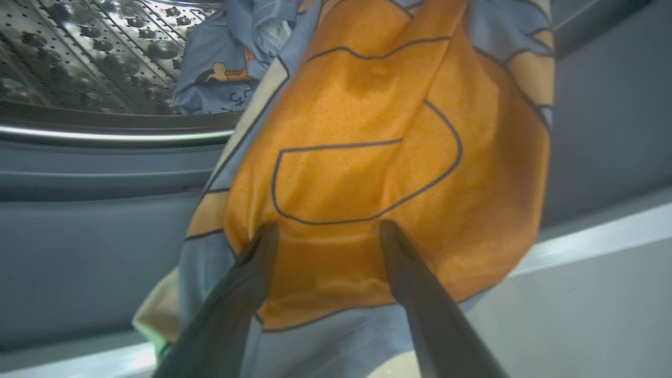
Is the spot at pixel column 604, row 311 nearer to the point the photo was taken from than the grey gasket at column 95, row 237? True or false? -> false
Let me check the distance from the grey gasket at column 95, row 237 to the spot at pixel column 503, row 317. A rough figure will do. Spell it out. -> forty-eight centimetres
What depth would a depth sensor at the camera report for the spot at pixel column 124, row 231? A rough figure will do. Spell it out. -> ten centimetres
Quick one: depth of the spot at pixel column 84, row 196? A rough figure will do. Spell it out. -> ten centimetres
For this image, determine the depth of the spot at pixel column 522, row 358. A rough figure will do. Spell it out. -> thirty-five centimetres
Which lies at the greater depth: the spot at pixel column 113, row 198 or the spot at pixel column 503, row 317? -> the spot at pixel column 503, row 317
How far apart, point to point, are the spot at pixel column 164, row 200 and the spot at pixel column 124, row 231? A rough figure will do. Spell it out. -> two centimetres
